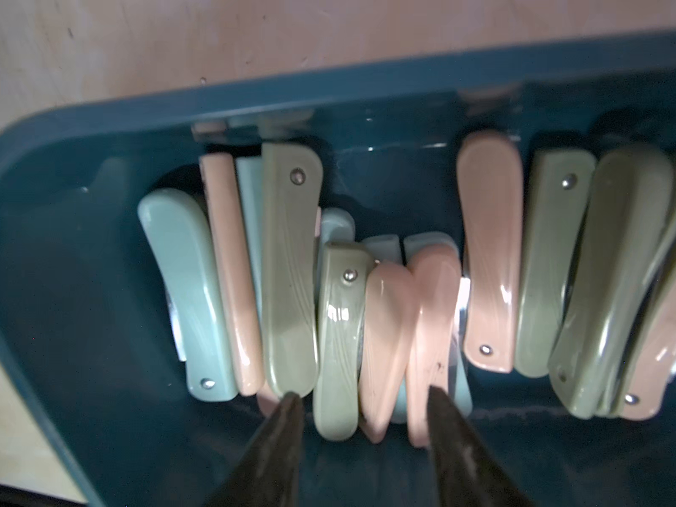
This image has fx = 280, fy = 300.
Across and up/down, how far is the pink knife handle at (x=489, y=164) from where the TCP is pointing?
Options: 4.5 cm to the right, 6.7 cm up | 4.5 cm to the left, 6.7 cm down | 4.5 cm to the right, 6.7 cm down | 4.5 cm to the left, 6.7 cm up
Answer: 4.5 cm to the right, 6.7 cm up
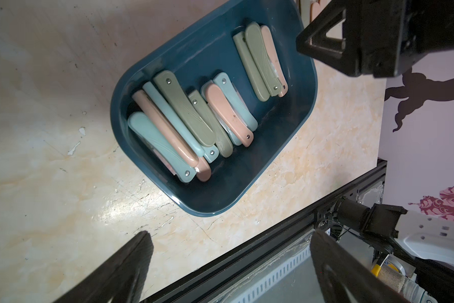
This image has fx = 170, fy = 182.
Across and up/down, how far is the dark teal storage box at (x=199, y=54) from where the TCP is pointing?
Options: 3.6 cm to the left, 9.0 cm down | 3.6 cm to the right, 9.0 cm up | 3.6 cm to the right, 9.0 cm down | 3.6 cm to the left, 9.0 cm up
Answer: 3.6 cm to the left, 9.0 cm up
